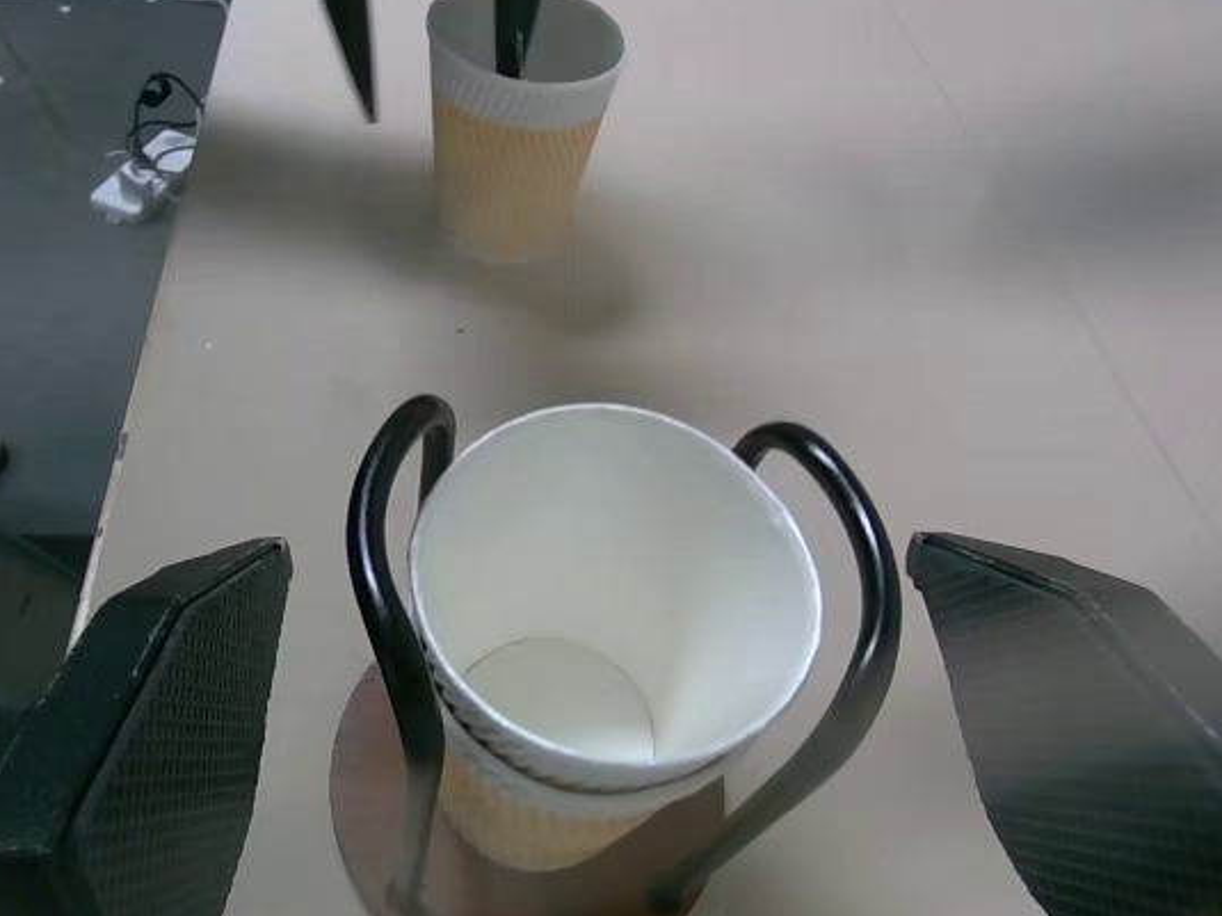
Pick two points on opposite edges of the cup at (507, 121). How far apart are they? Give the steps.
Actual span: about 5.9 cm
Edge pixels: (435, 121), (599, 121)
Span in pixels = 599 - 435 = 164 px
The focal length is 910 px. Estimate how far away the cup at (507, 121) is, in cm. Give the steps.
Depth = focal length * actual span / span in pixels = 910 * 5.9 / 164 = 32.7 cm
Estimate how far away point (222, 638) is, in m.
0.081
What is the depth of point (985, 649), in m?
0.087
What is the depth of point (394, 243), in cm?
36.6
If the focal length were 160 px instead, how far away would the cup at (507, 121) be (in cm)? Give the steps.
Depth = focal length * actual span / span in pixels = 160 * 5.9 / 164 = 5.8 cm
